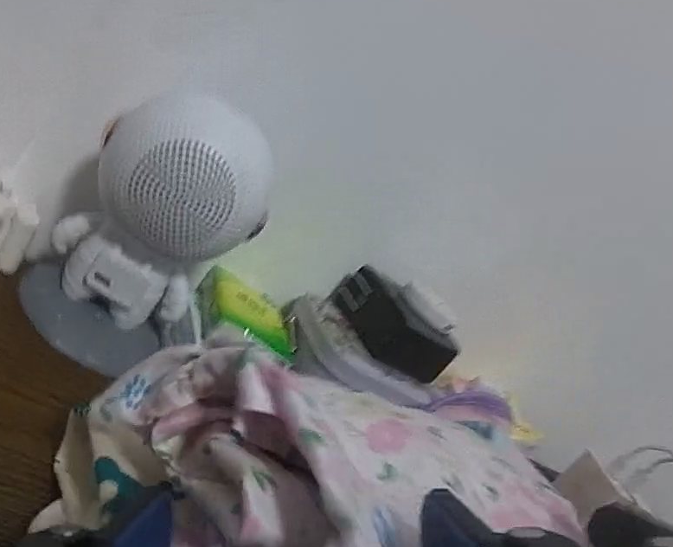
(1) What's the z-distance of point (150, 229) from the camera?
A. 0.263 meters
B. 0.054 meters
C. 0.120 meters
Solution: A
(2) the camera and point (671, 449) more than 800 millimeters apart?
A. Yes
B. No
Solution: B
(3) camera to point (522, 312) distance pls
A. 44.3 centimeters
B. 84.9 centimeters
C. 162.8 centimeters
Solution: A
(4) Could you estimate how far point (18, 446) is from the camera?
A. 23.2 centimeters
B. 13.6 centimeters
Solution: A
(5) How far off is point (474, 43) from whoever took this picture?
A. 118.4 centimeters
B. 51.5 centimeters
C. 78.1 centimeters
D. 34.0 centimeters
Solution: D
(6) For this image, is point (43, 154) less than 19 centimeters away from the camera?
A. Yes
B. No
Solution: B
